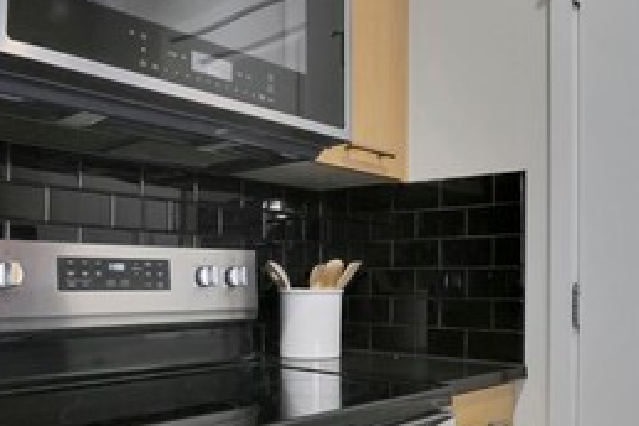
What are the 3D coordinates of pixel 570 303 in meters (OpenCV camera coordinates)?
(0.59, 0.22, 1.65)

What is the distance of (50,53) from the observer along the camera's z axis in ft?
3.63

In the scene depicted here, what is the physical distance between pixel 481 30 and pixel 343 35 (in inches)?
16.4

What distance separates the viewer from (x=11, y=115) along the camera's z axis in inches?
47.9

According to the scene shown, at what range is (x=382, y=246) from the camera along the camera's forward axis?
2.04 meters

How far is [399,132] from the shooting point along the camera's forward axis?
1.96 m

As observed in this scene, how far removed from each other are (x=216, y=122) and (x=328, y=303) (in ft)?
1.96

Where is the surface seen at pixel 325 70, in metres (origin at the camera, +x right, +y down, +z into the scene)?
(0.02, -0.31, 1.62)

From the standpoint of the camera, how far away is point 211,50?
1.37 meters

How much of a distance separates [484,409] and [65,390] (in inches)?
35.3

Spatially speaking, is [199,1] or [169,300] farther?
[169,300]

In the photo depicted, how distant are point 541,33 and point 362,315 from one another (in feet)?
2.92

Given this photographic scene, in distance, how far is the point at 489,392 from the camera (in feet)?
5.22

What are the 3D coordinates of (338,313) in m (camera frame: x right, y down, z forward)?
(0.05, 0.26, 1.80)

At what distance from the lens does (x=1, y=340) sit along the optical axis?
4.33 ft

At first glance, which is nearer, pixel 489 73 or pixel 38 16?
pixel 38 16

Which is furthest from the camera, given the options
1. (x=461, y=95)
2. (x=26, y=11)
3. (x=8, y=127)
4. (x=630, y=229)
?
(x=461, y=95)

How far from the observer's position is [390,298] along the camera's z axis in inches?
79.0

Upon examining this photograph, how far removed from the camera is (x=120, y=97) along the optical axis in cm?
123

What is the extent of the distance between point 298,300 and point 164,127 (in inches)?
23.7

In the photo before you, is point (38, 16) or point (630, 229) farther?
point (630, 229)

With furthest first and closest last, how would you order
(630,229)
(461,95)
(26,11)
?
(461,95)
(630,229)
(26,11)

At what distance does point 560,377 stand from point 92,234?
112 centimetres
